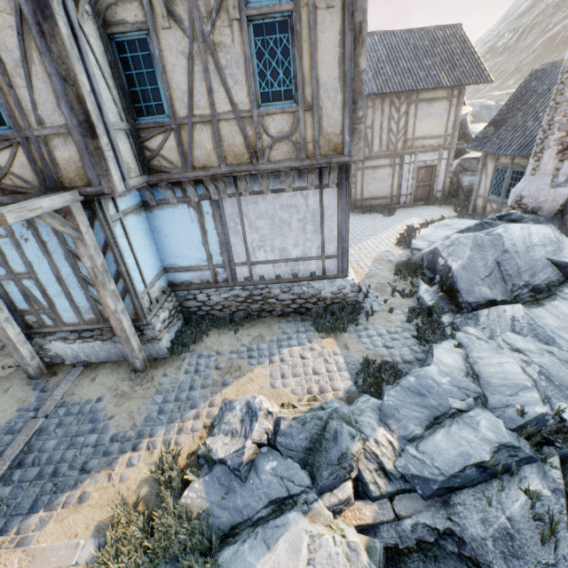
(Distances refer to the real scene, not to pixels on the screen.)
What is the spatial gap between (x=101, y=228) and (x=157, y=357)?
3.32 metres

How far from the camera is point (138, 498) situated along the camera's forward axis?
414cm

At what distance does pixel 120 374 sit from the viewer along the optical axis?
6.73 m

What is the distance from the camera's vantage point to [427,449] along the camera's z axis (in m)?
4.33

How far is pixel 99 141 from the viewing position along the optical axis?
15.4 feet

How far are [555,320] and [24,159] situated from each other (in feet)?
36.6

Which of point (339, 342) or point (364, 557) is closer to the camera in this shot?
point (364, 557)

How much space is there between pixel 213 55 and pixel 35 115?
10.0 feet

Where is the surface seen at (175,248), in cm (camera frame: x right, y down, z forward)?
(-285, -94, 743)

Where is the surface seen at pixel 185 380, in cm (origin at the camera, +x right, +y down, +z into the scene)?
(-222, 216, 636)

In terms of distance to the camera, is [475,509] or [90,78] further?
[90,78]

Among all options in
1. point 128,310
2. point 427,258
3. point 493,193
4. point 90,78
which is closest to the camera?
point 90,78

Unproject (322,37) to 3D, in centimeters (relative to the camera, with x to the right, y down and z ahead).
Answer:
(67, -427, 493)

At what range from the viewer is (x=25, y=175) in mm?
4941

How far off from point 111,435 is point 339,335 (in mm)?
5229

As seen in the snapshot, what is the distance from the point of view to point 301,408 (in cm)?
488

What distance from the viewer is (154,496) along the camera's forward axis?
14.2 feet

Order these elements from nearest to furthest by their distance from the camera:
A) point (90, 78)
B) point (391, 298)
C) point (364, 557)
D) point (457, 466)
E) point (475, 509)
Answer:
point (364, 557)
point (475, 509)
point (457, 466)
point (90, 78)
point (391, 298)

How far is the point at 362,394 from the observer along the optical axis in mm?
5379

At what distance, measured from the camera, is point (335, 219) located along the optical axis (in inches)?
277

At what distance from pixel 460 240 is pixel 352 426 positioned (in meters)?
6.61

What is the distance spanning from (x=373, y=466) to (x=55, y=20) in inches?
308

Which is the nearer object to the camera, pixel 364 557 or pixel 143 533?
pixel 364 557
